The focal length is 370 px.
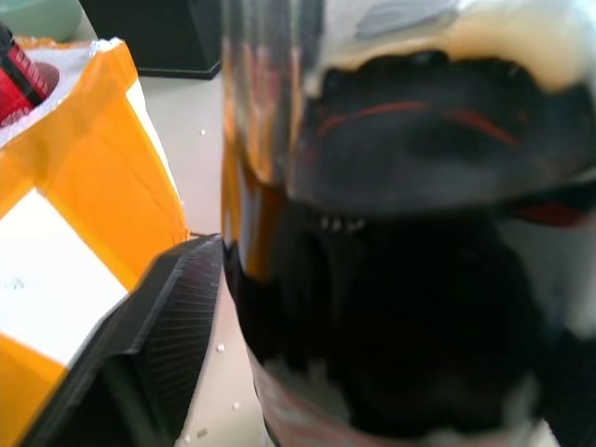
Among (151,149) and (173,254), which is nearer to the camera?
(173,254)

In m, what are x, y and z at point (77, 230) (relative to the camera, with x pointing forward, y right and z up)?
(0.120, -0.071, -0.002)

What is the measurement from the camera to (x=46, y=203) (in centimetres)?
10.9

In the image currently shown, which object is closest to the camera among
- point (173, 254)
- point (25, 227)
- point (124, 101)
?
point (173, 254)

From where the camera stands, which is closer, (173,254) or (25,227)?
(173,254)

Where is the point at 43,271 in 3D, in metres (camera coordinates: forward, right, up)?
(0.109, -0.075, -0.014)

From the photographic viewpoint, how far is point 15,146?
0.101 metres

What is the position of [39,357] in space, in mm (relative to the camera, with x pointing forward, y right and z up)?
(108, -76, -40)

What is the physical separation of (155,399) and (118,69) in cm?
12.3

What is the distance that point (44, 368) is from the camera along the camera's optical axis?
11.0cm

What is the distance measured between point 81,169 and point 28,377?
0.065 metres

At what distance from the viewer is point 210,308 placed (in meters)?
0.084

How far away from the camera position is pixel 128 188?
0.142 meters

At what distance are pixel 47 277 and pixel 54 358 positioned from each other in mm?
26

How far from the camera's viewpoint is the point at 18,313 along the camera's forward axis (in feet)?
0.333

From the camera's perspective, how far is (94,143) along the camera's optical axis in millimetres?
126

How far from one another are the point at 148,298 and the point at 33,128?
0.252ft

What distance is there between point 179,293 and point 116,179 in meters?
0.086

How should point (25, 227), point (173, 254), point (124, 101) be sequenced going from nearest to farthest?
point (173, 254), point (25, 227), point (124, 101)

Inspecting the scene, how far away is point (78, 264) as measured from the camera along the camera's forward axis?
121 millimetres

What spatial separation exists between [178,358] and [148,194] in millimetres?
102

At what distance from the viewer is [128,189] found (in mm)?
142
